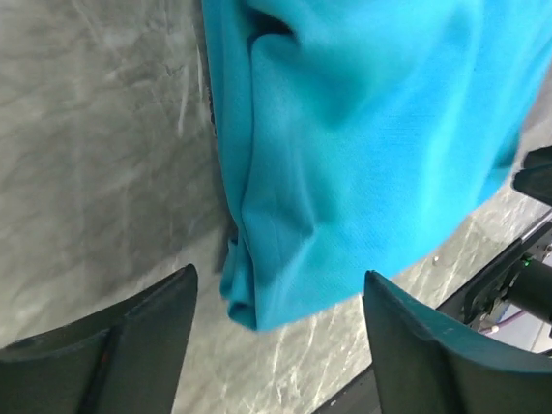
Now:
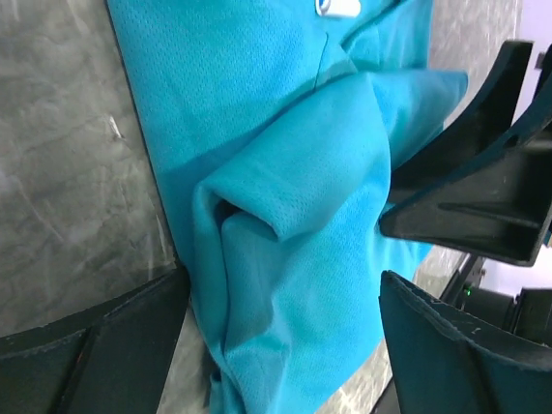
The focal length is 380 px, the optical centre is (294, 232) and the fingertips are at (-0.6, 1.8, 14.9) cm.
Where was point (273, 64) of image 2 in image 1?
out of view
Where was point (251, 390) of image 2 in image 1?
[262, 252]
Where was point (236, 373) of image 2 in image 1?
[249, 232]
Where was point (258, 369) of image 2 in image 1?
[273, 234]
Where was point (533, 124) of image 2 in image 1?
out of view
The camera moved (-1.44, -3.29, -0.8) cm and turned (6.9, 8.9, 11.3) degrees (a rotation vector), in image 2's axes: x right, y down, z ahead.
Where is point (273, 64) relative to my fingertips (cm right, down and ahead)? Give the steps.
Match in image 1: out of view, so can't triangulate
Estimated depth ≈ 14.5 cm
Right of the camera = (x − centre x) × depth ÷ focal length = (273 − 294) × 14.5 ÷ 380 = -0.8 cm
Down from the camera = (y − centre y) × depth ÷ focal length = (64 − 232) × 14.5 ÷ 380 = -6.4 cm
From the fingertips = (right, down, depth) − fingertips = (-0.8, -6.4, 14.5) − (-0.6, 1.8, 14.9) = (-0.2, -8.2, -0.4) cm
Between the fingers? no
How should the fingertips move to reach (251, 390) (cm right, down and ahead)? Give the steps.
Match in image 1: (262, 252)
Lens distortion: small
With the camera's turn undone = (262, 252) rotated by (-6.9, -8.9, -11.3) degrees = (210, 311)
Shift in y = 311 − 390 = -79 px
Pixels from centre = 311 − 232 = 79 px
Depth = (focal length × move down − pixels from centre × move ahead) ÷ shift = (380 × (-3.29) − 79 × (-0.8)) ÷ (-79) = (-1250.2 − (-63.2)) ÷ (-79) = -1187 ÷ (-79) = 15.0 cm
Right of the camera = (x − centre x) × depth ÷ focal length = (251 − 294) × 15.0 ÷ 380 = -1.7 cm
Down from the camera = (y − centre y) × depth ÷ focal length = (390 − 232) × 15.0 ÷ 380 = 6.2 cm
From the fingertips = (right, down, depth) − fingertips = (-1.7, 6.2, 15.0) − (-0.6, 1.8, 14.9) = (-1.1, 4.4, 0.1) cm
Between the fingers? no
